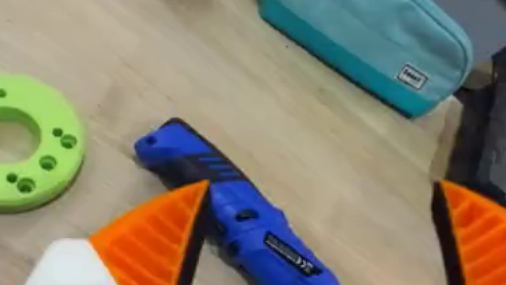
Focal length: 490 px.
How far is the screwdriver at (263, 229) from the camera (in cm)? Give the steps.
Real size ≈ 5.2 cm
Edge pixels: (230, 262), (282, 211)
Size in the image = √((282 − 230)² + (262 − 211)²) = 73 px
Distance from the camera = focal length × real size / size in the image = 490 × 5.2 / 73 = 34.9 cm
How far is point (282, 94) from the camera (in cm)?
45.4
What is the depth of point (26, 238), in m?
0.30
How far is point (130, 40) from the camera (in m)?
0.39
